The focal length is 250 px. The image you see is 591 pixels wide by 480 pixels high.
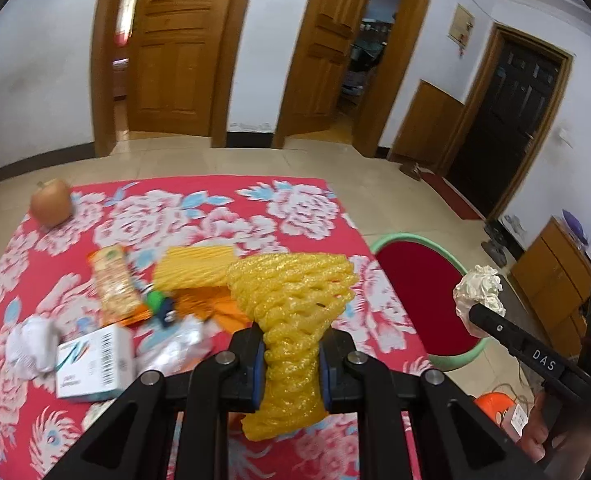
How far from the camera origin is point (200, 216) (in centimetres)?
31.3

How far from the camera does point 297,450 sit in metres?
0.144

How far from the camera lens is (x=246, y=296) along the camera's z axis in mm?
102

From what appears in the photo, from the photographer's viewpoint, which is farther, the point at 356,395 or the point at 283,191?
the point at 283,191

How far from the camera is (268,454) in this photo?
13.8 cm

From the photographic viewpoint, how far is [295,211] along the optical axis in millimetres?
366

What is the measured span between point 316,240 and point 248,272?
0.750ft

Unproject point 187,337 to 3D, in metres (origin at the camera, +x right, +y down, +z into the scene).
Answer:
(-0.080, 0.073, 0.165)

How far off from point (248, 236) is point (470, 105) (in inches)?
110.09

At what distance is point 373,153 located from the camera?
2.173m

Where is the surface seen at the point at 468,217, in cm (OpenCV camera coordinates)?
(156.2, -21.0, 187.4)

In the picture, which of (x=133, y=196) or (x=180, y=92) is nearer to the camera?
(x=133, y=196)

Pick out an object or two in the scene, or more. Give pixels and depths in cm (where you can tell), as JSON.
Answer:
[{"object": "white tissue wad", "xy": [32, 343]}, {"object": "red floral tablecloth", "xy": [199, 211], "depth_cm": 31.9}, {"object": "white box", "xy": [91, 357]}, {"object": "paper ball", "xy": [480, 291], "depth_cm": 17.6}, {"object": "yellow foam fruit net", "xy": [294, 302]}, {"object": "apple", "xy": [51, 207]}]

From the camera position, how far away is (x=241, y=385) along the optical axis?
64mm

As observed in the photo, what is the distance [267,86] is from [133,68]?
1122mm

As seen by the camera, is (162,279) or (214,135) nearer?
(162,279)

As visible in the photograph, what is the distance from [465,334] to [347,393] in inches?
16.28

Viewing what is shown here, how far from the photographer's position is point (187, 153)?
1528 millimetres
